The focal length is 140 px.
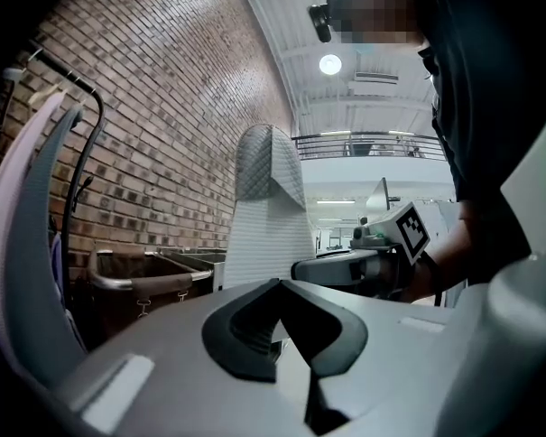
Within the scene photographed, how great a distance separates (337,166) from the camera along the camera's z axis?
2800 millimetres

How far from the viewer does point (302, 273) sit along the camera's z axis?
0.509 feet

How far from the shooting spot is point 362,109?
3350mm

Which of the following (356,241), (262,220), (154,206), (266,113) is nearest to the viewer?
(262,220)

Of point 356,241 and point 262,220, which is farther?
point 356,241

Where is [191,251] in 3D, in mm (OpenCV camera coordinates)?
(-463, 189, 707)

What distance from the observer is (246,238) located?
0.143 metres

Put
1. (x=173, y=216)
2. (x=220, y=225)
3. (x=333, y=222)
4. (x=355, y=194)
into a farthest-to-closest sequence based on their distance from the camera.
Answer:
(x=333, y=222) > (x=355, y=194) > (x=220, y=225) > (x=173, y=216)

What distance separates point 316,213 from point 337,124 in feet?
11.753

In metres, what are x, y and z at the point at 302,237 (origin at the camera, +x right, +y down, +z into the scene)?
(0.037, 0.024, 0.167)

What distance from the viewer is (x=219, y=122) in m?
0.986

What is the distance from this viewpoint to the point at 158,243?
603mm

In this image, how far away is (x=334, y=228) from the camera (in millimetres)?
5519

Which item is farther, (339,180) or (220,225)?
(339,180)

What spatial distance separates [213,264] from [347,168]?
3234 millimetres

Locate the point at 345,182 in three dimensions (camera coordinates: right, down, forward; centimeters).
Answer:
(161.8, -80.0, 277.1)

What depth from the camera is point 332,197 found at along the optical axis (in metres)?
3.868

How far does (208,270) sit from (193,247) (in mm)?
543

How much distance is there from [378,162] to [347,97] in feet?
9.064

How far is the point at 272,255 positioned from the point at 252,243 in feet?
0.087

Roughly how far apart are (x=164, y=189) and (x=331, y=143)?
3.749 meters

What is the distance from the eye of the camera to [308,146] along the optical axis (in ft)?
10.970
